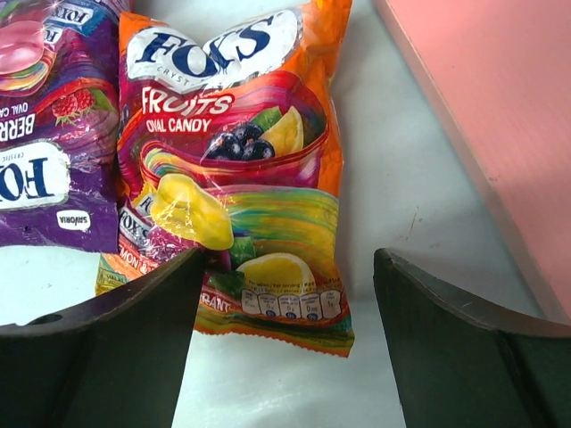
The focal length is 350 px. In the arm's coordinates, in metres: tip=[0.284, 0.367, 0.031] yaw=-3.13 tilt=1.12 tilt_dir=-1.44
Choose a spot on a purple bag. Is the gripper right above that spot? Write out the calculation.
Purple bag: at (58, 45)
Spot straight below the gripper: (286, 255)
Gap right in the image ≈ -0.113 m
Gap up in the image ≈ 0.108 m
Image right, in the arm's axes = (cos(yaw), sin(yaw)) = (cos(-3.13), sin(-3.13)) = (-1.000, -0.012)
Image up, in the arm's axes = (-sin(yaw), cos(yaw)) = (0.012, -1.000)
Move = gap right × image right + gap up × image up = -0.113 × (-1.000, -0.012) + 0.108 × (0.012, -1.000) = (0.114, -0.107) m
Goal = tip + move = (0.284, 0.367) + (0.114, -0.107) = (0.398, 0.260) m
Distance to move = √(0.114² + (-0.107)²) = 0.156 m
Lined up (within 0.02 m)? 0.156 ≥ 0.02, so no
